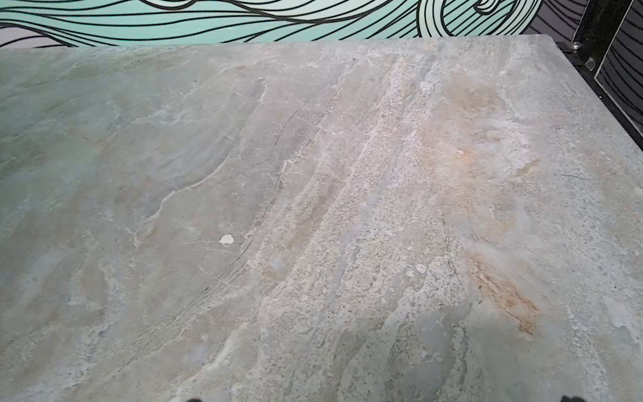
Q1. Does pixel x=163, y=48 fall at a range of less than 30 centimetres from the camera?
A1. Nope.

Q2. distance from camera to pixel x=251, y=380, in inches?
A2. Approximately 6.8 inches.

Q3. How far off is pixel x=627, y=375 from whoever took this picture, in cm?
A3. Approximately 15.2 centimetres.

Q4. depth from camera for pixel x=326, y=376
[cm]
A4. Approximately 17.0 centimetres.

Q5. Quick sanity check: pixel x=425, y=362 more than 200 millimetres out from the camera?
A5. Nope.

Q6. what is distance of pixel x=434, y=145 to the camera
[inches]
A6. Approximately 10.8 inches.

